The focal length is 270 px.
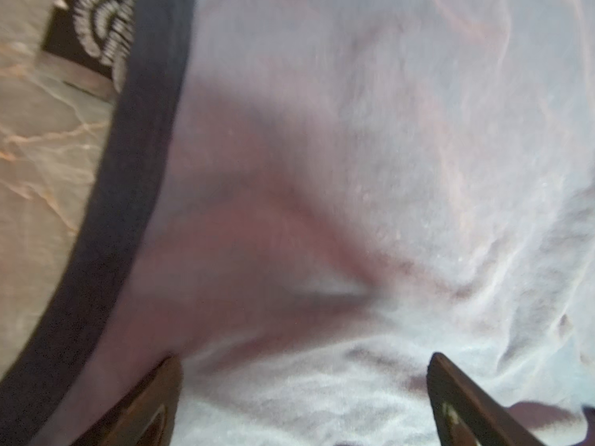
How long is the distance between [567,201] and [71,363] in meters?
0.253

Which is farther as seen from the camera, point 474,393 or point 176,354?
point 176,354

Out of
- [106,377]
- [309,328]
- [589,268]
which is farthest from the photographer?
[589,268]

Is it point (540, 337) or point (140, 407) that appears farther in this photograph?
point (540, 337)

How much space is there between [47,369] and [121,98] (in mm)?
83

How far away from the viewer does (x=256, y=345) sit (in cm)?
11.2

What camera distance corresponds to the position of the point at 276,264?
110 mm

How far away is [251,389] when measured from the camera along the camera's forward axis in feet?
0.371

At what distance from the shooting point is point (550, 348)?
17.0cm

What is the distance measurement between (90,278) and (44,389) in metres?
0.035

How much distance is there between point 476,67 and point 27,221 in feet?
0.597

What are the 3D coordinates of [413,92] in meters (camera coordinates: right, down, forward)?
(0.050, -0.053, 0.112)

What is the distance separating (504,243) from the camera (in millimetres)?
138

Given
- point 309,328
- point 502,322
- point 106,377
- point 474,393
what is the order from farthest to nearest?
1. point 502,322
2. point 309,328
3. point 106,377
4. point 474,393

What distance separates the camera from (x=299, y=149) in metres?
0.104

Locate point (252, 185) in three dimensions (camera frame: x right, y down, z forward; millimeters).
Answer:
(-17, -13, 102)

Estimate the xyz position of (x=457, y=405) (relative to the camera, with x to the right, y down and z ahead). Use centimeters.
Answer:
(4.6, 4.9, 7.7)

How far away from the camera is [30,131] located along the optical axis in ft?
0.259

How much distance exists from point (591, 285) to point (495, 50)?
0.173 m

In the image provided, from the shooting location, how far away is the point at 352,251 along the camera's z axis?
0.120m

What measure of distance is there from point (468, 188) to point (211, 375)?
0.138m

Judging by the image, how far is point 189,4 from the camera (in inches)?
3.43

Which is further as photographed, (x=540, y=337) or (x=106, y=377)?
(x=540, y=337)
